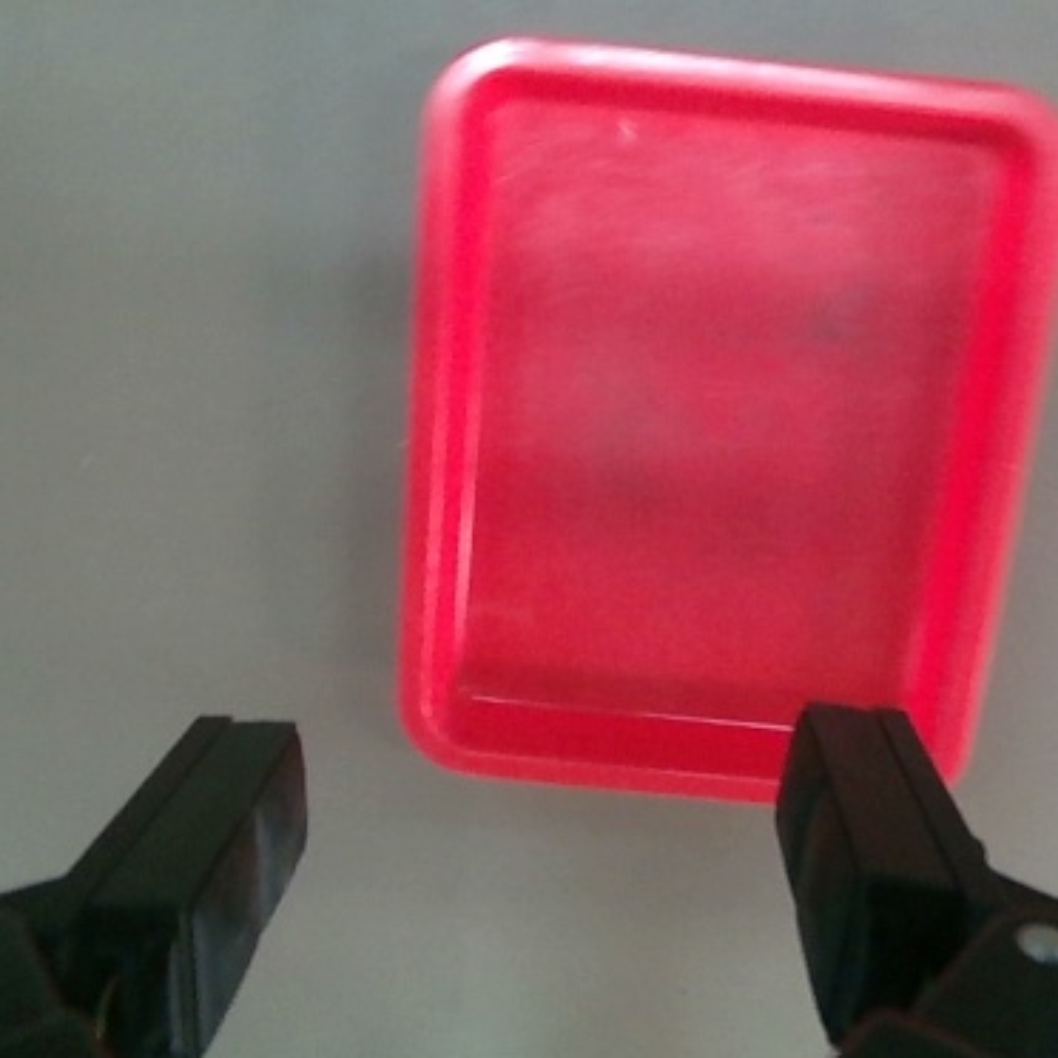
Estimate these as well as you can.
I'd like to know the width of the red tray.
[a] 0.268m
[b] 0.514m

a

